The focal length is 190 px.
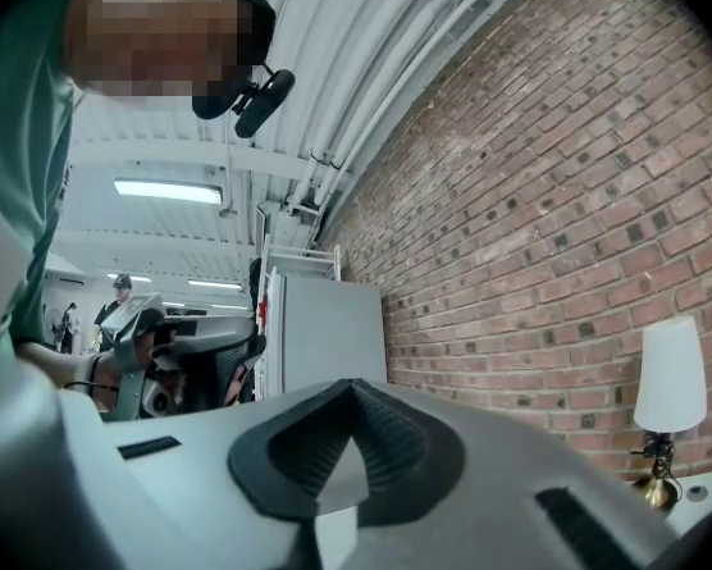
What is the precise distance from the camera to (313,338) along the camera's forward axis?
79.4 centimetres

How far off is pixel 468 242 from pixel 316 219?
1.740 m

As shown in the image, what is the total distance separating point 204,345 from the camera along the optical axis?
0.479 ft

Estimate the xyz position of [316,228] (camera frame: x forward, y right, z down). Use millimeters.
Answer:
(2262, -472, -686)

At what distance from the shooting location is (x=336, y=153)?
1.293 meters

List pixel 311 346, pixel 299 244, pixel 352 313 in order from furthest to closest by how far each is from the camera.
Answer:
pixel 299 244 → pixel 352 313 → pixel 311 346

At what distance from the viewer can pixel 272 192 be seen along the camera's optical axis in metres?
2.144

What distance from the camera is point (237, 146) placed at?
56.50 inches

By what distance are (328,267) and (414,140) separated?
1.192 meters

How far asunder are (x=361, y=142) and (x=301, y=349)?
1359mm

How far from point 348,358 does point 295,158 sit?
188.3 cm

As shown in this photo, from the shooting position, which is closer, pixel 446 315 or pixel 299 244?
pixel 446 315

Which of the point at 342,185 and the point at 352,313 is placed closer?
the point at 352,313

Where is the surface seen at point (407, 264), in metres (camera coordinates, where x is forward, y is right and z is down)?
(0.961, 0.264, -0.104)

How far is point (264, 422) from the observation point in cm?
6.0

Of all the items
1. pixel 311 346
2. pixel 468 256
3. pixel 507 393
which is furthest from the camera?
pixel 311 346

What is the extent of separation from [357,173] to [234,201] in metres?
1.692

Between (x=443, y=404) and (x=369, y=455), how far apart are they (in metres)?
0.049

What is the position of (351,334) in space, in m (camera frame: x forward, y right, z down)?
(0.884, -0.020, 0.234)

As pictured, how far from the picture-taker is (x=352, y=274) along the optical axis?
4.999 ft

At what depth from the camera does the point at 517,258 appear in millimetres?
491

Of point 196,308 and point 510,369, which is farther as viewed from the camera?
point 196,308

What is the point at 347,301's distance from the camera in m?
0.928
